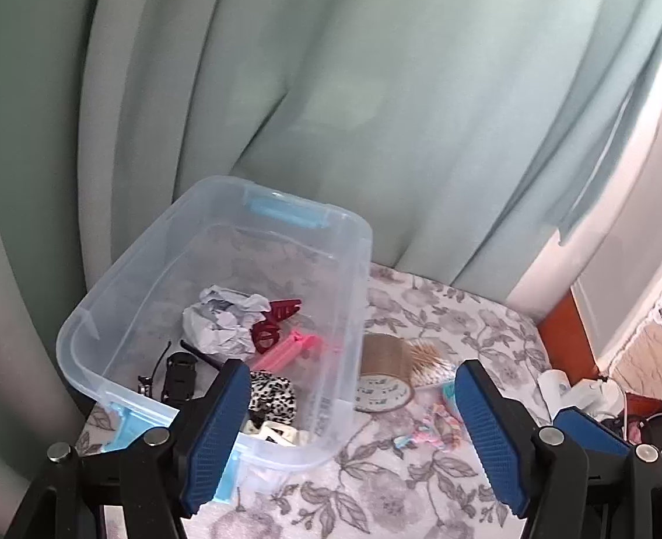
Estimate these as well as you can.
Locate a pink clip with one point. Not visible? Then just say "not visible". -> 294,347
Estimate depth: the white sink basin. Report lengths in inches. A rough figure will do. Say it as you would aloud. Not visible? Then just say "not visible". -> not visible
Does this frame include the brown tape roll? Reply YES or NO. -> YES
